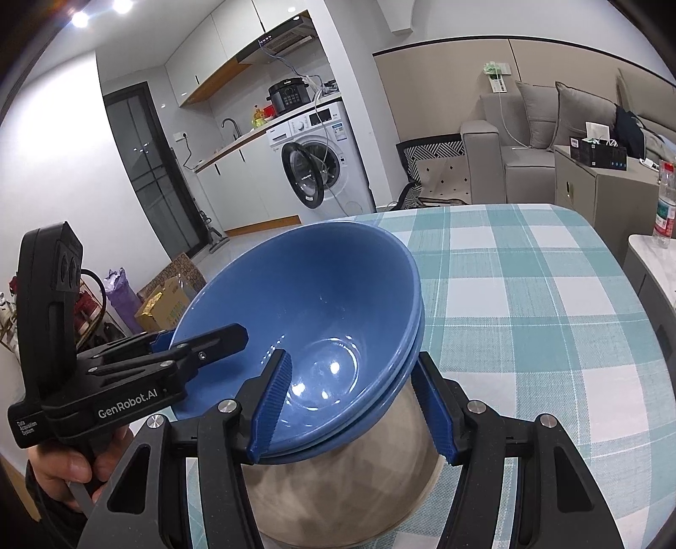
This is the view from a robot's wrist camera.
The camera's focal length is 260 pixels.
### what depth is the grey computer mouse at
I can't answer that: there isn't a grey computer mouse in the photo.

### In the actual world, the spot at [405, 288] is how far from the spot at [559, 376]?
7.4 in.

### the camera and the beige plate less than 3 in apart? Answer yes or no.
No.

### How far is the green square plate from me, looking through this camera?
I can't find the green square plate in this picture.

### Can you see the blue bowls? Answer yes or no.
Yes.

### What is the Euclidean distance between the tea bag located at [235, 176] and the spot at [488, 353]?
This photo doesn't show any tea bag.

